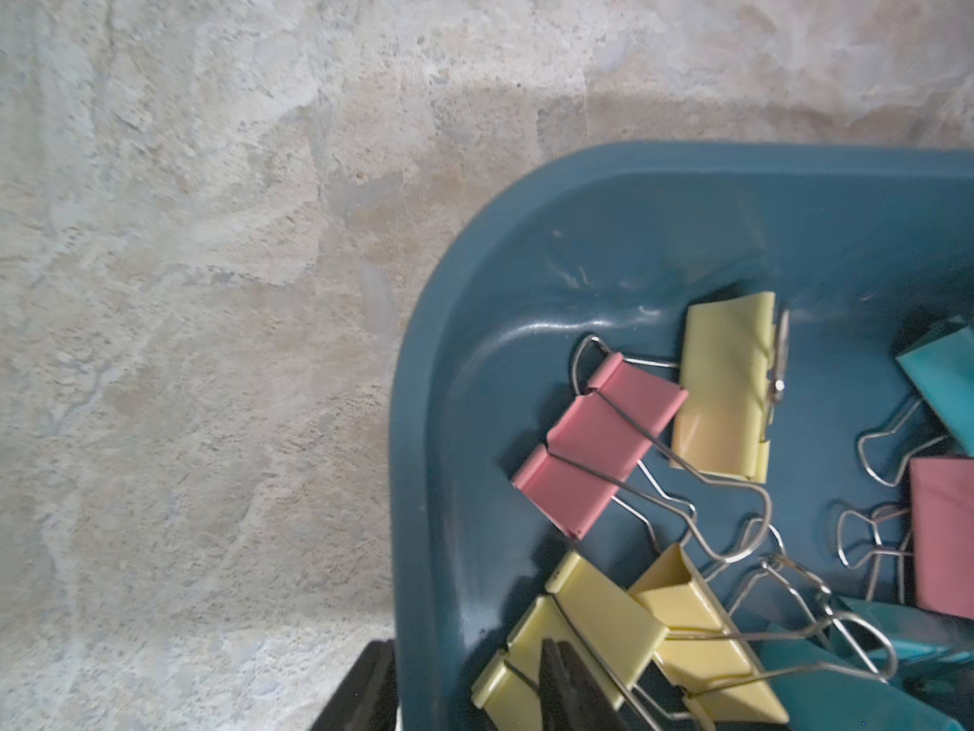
the yellow binder clip at pixel (734, 355) overall length - 1.9 inches
camera range to the pink clip at pixel (591, 436) - 5.0 inches
